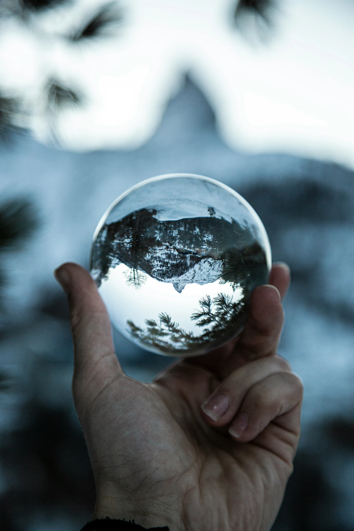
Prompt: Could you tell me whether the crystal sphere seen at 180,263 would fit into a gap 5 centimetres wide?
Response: nope

